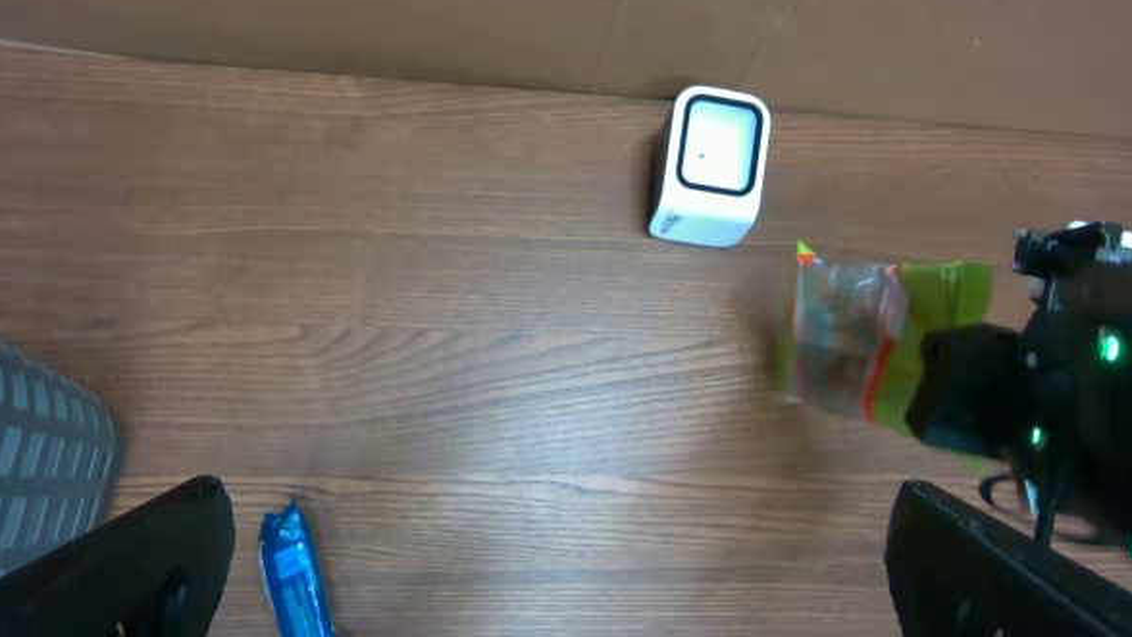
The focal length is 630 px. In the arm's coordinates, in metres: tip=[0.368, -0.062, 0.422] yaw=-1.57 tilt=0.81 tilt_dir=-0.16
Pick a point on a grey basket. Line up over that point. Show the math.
Grey basket: pixel (25, 433)
Spot straight below the gripper: (461, 514)
Offset right in the picture ~ -0.239 m
Offset up in the picture ~ 0.037 m
Picture right, in the arm's axes = (cos(yaw), sin(yaw)) = (cos(-1.57), sin(-1.57)) = (0.001, -1.000)
Picture up, in the arm's axes = (-sin(yaw), cos(yaw)) = (1.000, 0.001)
Move = offset right * picture right + offset up * picture up = -0.239 * (0.001, -1.000) + 0.037 * (1.000, 0.001) = (0.037, 0.239) m
Target = tip + move = (0.368, -0.062) + (0.037, 0.239) = (0.405, 0.177) m
Distance to move = sqrt(0.037**2 + 0.239**2) = 0.242 m
Lined up to begin with (within 0.02 m)? 0.242 >= 0.02, so no
